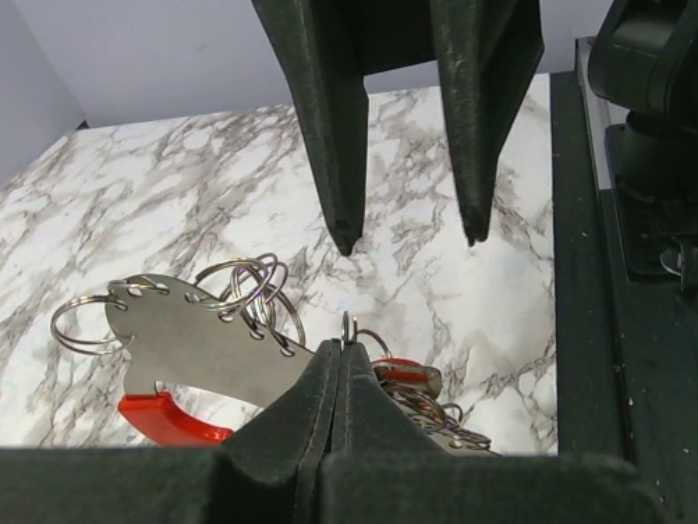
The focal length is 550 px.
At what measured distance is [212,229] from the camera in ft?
1.783

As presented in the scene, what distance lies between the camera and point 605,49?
0.354 meters

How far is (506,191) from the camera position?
0.472m

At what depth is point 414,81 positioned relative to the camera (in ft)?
2.334

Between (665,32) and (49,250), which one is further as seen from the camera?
(49,250)

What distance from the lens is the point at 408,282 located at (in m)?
0.416

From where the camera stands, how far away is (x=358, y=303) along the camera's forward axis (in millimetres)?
414

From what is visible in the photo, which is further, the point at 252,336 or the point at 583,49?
the point at 583,49

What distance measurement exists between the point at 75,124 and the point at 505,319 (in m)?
0.792

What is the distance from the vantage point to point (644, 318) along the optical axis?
33.9 centimetres

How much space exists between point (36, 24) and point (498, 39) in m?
0.872

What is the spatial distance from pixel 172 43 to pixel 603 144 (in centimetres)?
58.4

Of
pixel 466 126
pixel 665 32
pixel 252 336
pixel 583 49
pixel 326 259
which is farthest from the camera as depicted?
pixel 583 49

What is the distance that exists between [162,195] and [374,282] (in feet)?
1.035

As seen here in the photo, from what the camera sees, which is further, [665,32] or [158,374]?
[665,32]

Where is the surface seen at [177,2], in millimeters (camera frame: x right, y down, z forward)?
(-222, -337, 726)

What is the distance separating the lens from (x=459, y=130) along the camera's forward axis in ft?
0.394

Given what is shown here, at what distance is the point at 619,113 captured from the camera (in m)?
0.522

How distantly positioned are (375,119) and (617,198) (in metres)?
0.305

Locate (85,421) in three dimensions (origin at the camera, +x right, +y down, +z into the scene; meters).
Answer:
(-0.189, 0.114, 0.390)

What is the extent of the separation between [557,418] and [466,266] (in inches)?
5.63

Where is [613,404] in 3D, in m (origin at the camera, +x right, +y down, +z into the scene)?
(0.153, 0.082, 0.305)

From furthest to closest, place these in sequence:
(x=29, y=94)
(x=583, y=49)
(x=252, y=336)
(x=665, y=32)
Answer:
(x=29, y=94) → (x=583, y=49) → (x=665, y=32) → (x=252, y=336)
